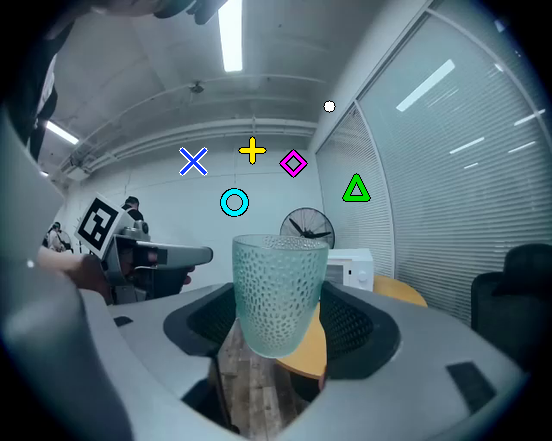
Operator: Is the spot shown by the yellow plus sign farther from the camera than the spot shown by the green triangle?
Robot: yes
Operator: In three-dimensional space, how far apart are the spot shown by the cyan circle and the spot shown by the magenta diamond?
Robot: ~1.23 meters
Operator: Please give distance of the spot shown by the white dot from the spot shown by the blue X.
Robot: ~2.32 meters
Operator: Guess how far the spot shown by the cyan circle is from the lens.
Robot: ~2.00 meters
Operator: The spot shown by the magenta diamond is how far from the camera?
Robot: ~2.18 meters
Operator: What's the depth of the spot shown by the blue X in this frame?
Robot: ~1.98 meters
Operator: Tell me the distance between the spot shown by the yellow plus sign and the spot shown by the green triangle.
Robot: ~1.81 meters
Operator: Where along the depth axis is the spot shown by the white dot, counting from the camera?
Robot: ~1.35 meters
